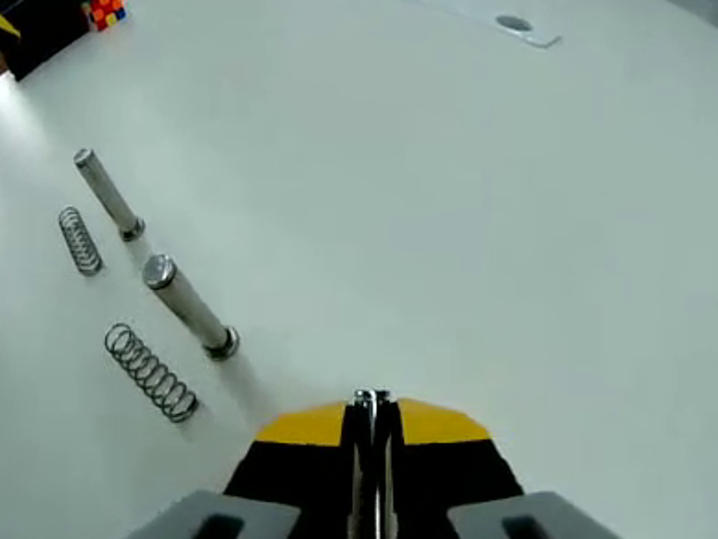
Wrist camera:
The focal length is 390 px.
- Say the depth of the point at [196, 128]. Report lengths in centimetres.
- About 24.0 centimetres.
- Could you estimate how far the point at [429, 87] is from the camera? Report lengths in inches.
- About 9.8 inches.
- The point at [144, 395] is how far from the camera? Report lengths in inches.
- About 5.7 inches.
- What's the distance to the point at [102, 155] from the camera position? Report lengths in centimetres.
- About 23.6 centimetres.
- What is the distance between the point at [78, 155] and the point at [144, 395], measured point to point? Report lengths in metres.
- About 0.114 metres.
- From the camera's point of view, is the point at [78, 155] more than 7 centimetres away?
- Yes.
